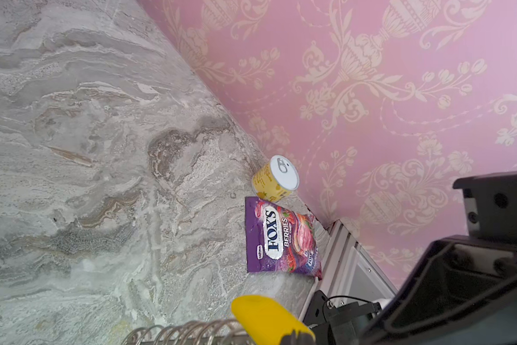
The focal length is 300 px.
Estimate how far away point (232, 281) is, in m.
0.46
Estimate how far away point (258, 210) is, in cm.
55.2
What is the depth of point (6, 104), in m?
0.37
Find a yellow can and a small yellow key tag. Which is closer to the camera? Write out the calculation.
Yellow can: pixel (276, 178), depth: about 56.4 cm
Small yellow key tag: pixel (267, 321), depth: about 11.8 cm
Comparison: 11.8 < 56.4
Closer: small yellow key tag
